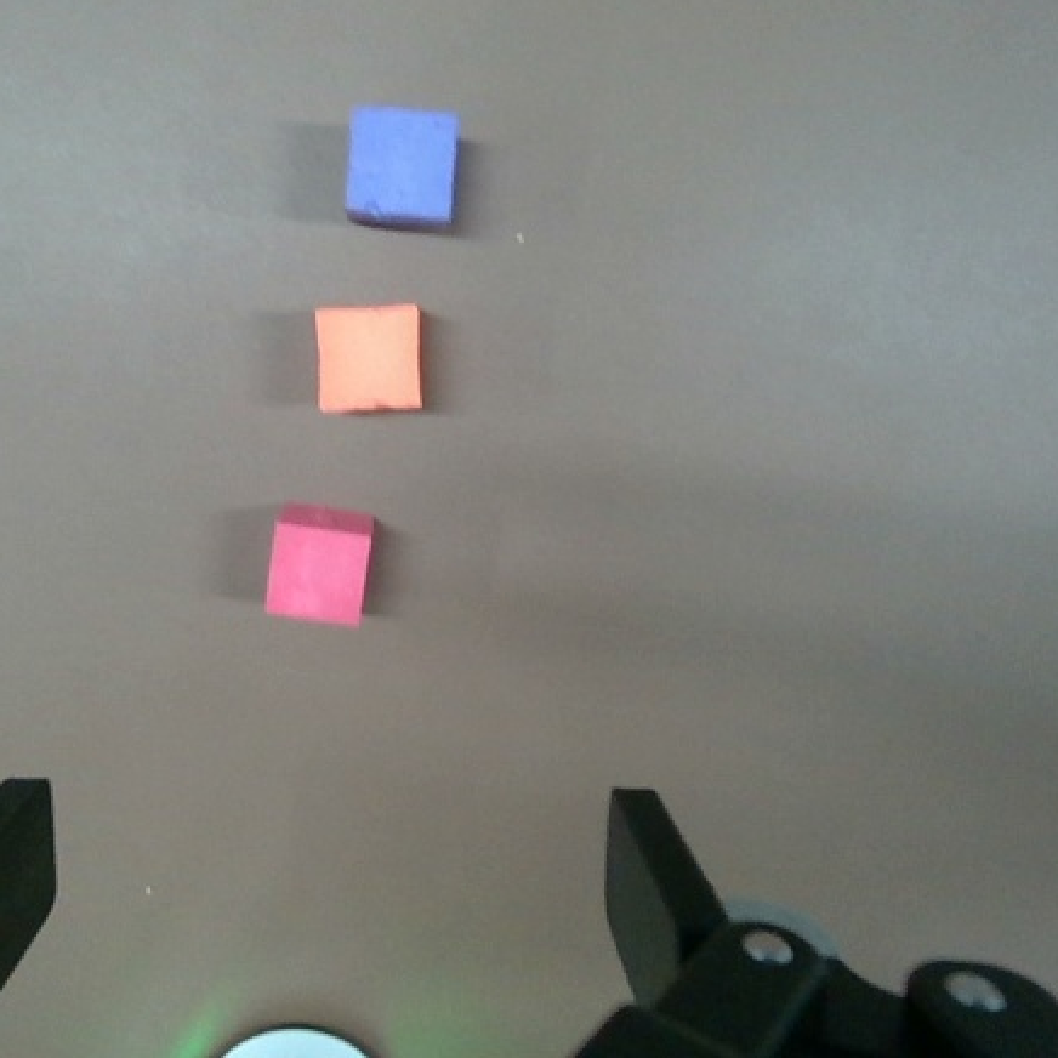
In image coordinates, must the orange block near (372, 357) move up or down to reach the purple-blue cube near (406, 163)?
up
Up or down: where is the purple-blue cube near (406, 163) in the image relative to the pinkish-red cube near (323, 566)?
up
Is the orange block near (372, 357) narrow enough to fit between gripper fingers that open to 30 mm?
No
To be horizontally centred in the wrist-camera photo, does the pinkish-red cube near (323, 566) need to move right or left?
right
